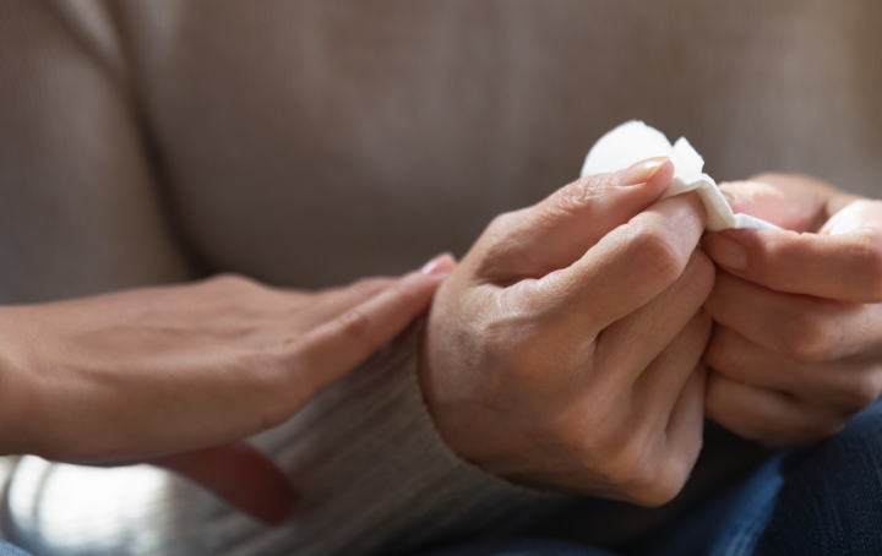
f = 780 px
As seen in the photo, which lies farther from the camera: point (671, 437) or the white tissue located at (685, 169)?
Looking at point (671, 437) and the white tissue located at (685, 169), the one further back is point (671, 437).
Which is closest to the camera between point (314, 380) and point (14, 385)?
In the comparison between point (314, 380) and point (14, 385), the closer to the camera is point (14, 385).
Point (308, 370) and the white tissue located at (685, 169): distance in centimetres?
A straight line from point (308, 370) to the white tissue located at (685, 169) would be 16.5cm long.
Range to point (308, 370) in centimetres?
Point (308, 370) appears at a camera distance of 31.3cm.
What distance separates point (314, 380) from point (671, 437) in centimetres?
The straight-line distance between point (314, 380) and point (671, 437) is 13.9cm.
